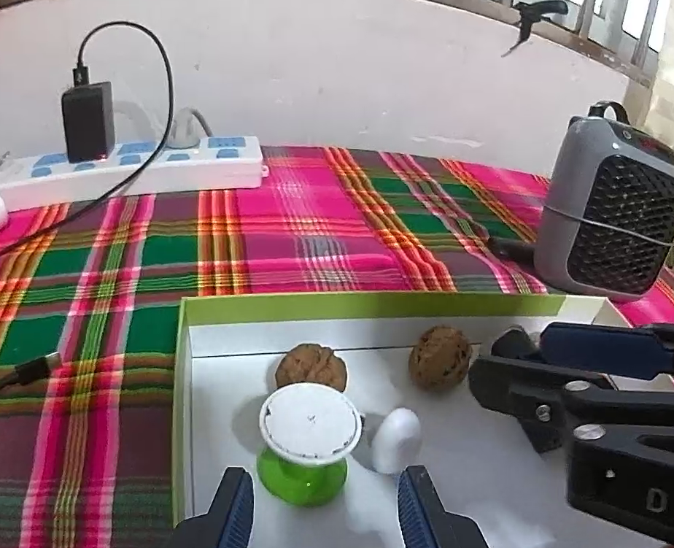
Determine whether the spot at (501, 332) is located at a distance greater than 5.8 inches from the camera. yes
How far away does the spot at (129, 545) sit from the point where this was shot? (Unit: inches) 4.7
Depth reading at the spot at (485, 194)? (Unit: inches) 17.7
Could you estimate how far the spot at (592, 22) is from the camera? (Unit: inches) 22.3
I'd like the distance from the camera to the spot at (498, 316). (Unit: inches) 8.8
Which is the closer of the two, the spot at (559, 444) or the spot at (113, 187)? spot at (559, 444)
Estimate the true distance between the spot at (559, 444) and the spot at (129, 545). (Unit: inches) 7.3
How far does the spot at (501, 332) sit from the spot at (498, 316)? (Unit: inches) 0.5
